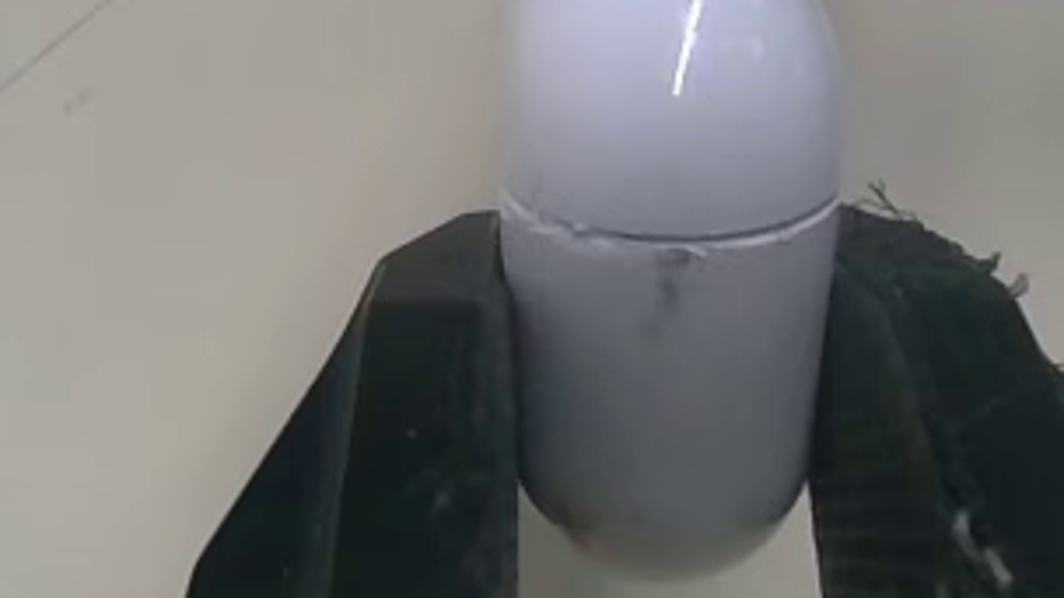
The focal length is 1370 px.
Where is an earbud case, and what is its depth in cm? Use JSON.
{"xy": [670, 257], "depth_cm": 7.3}
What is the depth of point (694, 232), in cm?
7.3
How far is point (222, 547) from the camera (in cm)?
6.5
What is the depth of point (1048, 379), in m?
0.068
